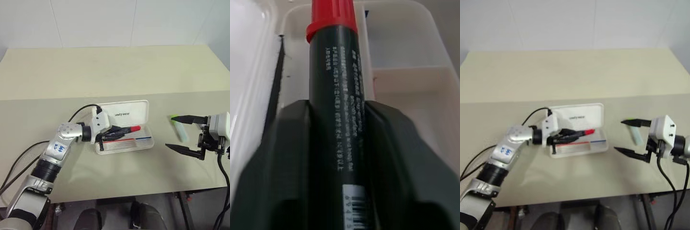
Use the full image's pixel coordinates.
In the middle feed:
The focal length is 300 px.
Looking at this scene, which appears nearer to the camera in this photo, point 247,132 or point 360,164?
point 360,164

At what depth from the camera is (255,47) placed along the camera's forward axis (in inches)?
5.60

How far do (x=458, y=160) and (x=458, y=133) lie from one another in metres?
0.012

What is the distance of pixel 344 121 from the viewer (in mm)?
85

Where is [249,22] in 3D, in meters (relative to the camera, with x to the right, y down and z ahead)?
(-0.048, -0.046, 0.142)

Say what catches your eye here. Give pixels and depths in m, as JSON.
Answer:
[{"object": "red marker", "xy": [333, 83], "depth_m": 0.093}]

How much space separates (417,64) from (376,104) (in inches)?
3.27

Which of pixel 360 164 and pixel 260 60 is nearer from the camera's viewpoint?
pixel 360 164

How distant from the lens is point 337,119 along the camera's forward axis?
85mm

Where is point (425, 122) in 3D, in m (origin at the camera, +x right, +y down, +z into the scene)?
(0.038, 0.004, 0.145)

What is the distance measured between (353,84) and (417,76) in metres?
0.065

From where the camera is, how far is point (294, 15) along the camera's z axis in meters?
0.177

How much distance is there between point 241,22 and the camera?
5.39 inches

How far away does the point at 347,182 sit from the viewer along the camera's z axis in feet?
0.250

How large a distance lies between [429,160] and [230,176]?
0.239ft

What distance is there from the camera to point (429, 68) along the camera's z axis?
0.148 metres

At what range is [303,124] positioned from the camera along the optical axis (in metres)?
0.077

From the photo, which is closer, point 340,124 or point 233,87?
point 340,124
